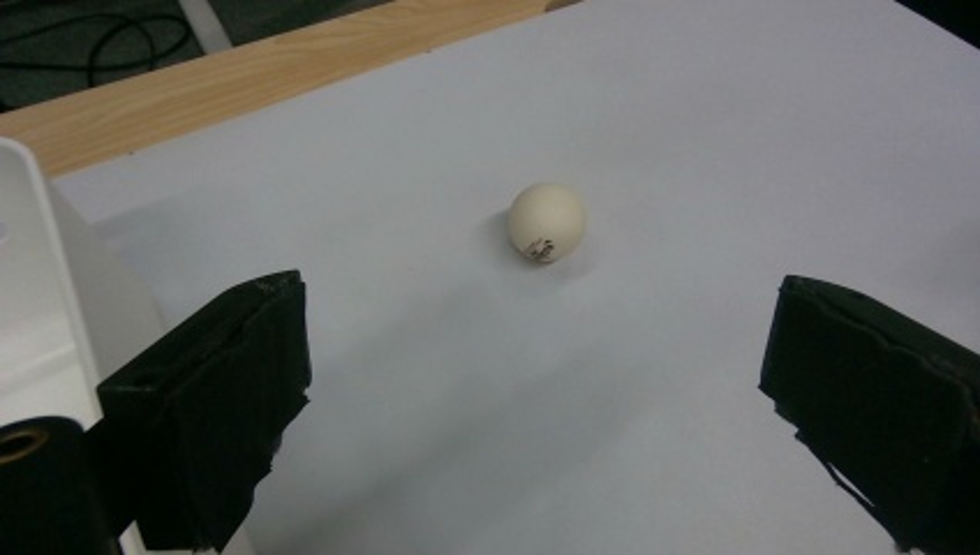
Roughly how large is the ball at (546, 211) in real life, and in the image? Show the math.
Actual size ≈ 3.9 cm
Edge pixels: (546, 183), (546, 262)
Apparent size = 262 − 183 = 79 px
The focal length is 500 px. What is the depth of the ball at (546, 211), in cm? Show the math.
Distance = focal length × actual size ÷ apparent size = 500 × 3.9 ÷ 79 = 24.7 cm
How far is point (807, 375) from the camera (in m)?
0.073
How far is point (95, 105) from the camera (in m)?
0.332
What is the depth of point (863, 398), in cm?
6.4
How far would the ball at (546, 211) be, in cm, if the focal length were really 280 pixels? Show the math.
Distance = focal length × actual size ÷ apparent size = 280 × 3.9 ÷ 79 = 13.8 cm
